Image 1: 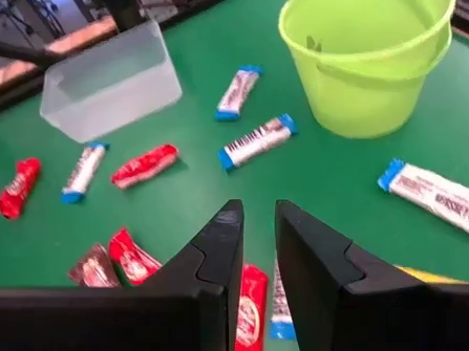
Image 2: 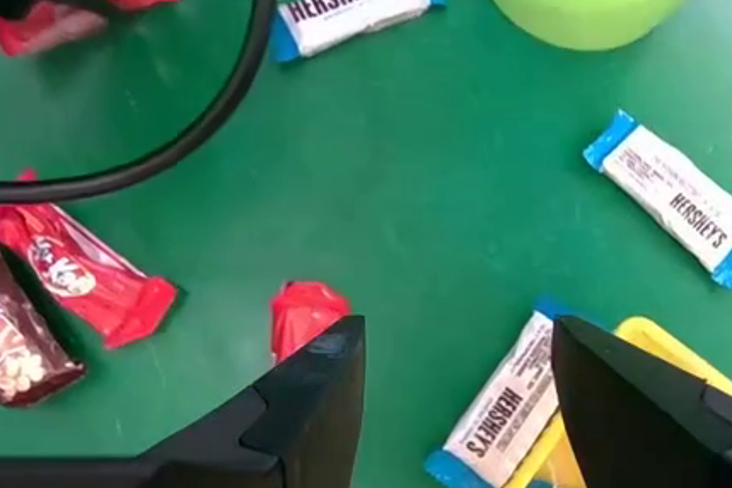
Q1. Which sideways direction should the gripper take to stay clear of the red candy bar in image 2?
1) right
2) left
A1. 1

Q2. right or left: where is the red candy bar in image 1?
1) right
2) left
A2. 2

